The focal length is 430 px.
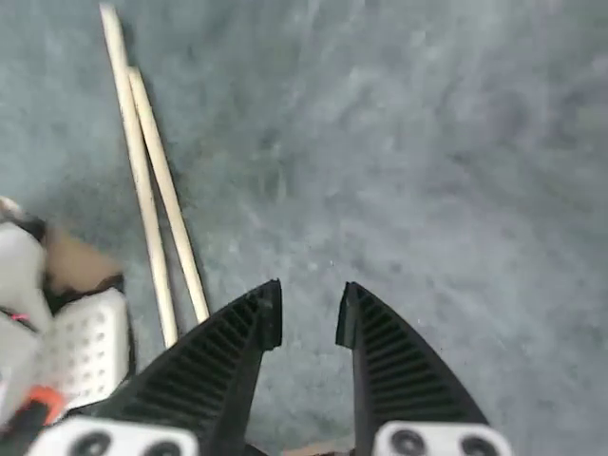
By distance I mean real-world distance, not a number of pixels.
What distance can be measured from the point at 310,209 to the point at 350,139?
36mm

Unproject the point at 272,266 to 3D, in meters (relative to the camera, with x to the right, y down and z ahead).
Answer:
(-0.020, 0.018, 0.206)

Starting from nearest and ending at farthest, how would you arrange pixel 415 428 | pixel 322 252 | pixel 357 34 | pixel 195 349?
pixel 415 428
pixel 195 349
pixel 357 34
pixel 322 252

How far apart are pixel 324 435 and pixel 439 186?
6.15 inches

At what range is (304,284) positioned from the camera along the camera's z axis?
0.688ft

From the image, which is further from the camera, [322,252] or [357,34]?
[322,252]

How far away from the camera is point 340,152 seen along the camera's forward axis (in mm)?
186

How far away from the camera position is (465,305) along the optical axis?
0.695 ft

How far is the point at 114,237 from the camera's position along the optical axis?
20.2 cm

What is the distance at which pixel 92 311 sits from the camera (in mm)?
200

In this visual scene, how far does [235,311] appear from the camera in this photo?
11.3 centimetres

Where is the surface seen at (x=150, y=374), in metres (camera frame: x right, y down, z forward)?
(-0.034, 0.031, 0.090)

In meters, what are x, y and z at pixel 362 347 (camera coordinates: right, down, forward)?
(0.011, 0.028, 0.100)

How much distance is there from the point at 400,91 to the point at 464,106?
2.7 centimetres

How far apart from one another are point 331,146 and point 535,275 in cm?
11.6

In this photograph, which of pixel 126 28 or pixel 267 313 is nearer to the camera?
pixel 267 313

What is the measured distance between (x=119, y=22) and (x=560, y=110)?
184mm

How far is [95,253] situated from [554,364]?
238 mm

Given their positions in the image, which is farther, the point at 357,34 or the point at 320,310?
the point at 320,310

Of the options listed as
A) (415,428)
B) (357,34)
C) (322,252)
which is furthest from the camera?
(322,252)

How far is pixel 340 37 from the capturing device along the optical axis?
0.563ft

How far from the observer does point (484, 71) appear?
0.17 meters

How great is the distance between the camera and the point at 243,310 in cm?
11.4
